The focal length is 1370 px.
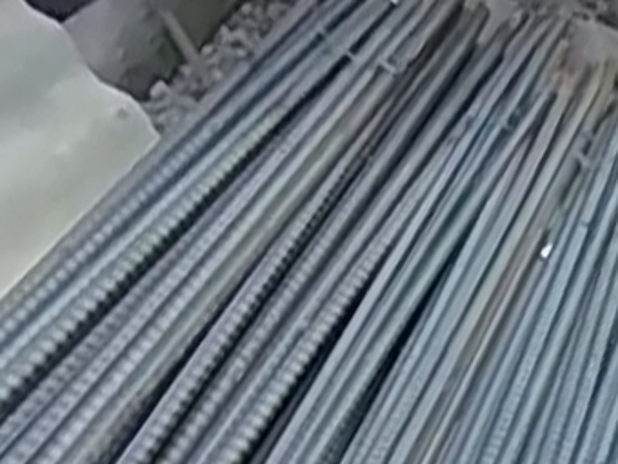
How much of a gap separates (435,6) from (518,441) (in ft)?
1.495

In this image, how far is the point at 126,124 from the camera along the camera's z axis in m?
1.061

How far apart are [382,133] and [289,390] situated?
236 millimetres

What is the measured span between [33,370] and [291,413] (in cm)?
15.1

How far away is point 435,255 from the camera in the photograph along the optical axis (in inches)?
36.89

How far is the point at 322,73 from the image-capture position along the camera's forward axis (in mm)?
1061

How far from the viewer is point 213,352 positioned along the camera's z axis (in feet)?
2.806

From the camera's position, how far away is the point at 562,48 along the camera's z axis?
110.4cm

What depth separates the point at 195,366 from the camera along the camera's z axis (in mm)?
842

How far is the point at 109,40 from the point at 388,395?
1.647 ft

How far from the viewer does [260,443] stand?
2.709 feet

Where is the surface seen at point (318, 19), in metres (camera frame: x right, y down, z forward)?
(0.010, -0.173, 1.139)

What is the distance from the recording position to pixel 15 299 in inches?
34.57

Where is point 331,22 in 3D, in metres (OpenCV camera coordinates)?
(0.020, -0.169, 1.129)

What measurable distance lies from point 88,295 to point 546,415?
28.9 centimetres

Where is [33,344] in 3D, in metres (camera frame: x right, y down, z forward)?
(-0.157, 0.066, 0.825)

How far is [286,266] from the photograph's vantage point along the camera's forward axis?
0.914m
